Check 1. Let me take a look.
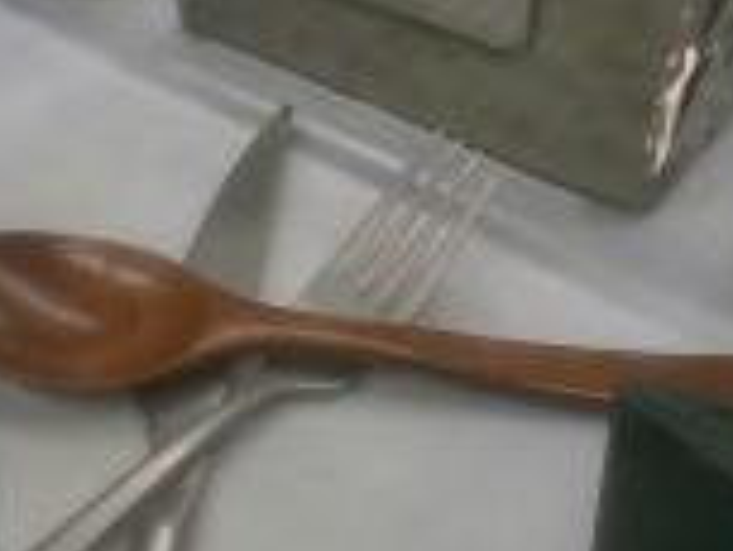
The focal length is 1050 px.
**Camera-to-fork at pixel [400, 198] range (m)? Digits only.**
0.262

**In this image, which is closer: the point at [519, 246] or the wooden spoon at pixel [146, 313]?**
wooden spoon at pixel [146, 313]

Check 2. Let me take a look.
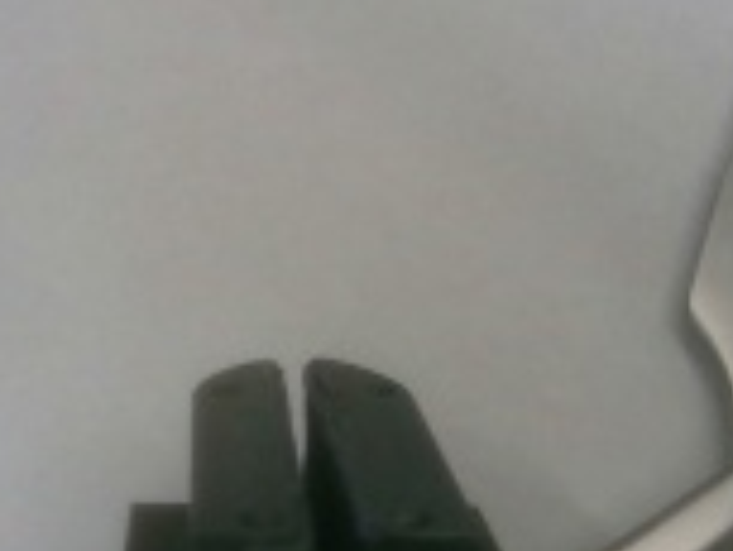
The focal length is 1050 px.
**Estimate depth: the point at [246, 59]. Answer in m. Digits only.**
0.164

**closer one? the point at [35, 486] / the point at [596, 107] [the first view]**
point at [35, 486]

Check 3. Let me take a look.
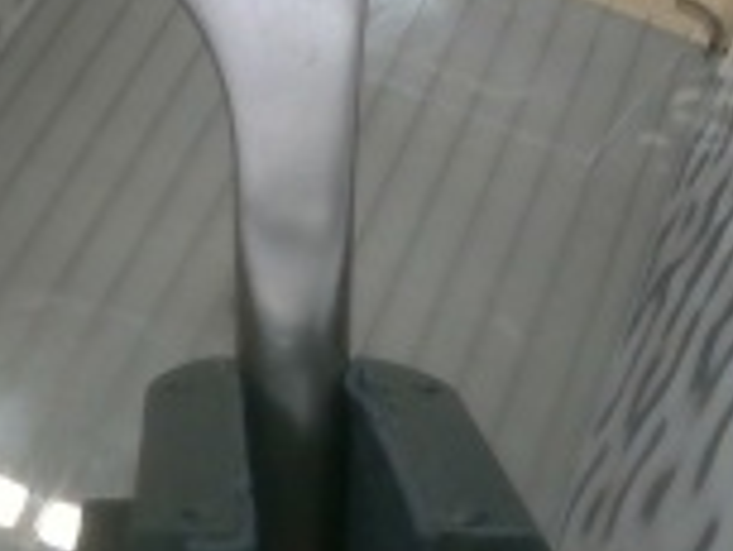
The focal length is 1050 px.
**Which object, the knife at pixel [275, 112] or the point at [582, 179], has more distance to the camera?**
point at [582, 179]

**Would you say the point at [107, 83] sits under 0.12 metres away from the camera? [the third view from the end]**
No

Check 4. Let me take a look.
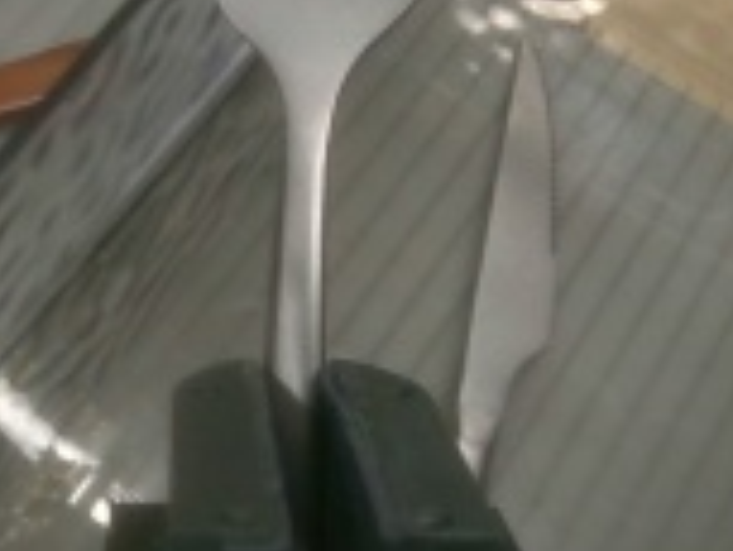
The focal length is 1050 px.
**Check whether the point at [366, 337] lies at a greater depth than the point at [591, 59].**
No

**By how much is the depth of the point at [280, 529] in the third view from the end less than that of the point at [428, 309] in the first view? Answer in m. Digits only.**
0.163

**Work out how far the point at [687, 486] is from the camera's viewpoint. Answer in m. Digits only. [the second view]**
0.132

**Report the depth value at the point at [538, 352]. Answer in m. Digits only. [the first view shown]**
0.223

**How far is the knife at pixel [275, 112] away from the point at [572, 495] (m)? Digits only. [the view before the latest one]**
0.144

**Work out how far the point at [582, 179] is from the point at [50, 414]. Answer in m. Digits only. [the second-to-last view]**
0.132

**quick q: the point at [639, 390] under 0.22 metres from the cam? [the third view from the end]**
Yes

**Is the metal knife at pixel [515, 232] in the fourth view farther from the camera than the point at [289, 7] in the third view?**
Yes

